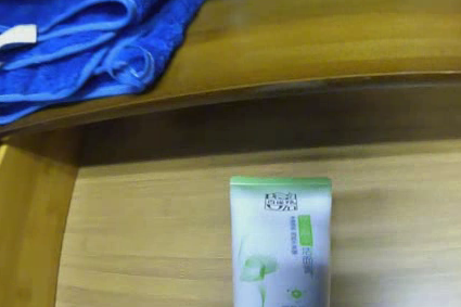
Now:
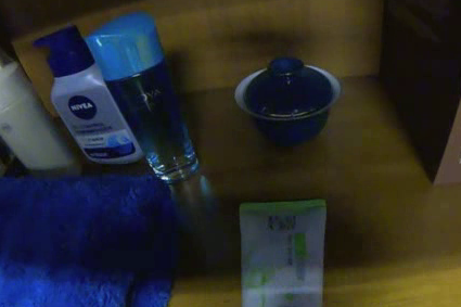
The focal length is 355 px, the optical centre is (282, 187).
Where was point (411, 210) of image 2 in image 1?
out of view
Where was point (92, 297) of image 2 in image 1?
out of view
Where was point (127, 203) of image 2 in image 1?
out of view
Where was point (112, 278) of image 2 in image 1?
out of view
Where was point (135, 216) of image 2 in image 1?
out of view
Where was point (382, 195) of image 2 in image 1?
out of view
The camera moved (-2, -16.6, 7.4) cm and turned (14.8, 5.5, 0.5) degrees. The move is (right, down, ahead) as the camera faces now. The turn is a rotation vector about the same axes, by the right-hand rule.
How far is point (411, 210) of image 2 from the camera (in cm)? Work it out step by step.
Same point in image 1: out of view, so can't triangulate
Estimated depth: about 21.9 cm
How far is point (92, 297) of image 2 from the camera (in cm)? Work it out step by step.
Same point in image 1: out of view, so can't triangulate
Estimated depth: about 13.4 cm
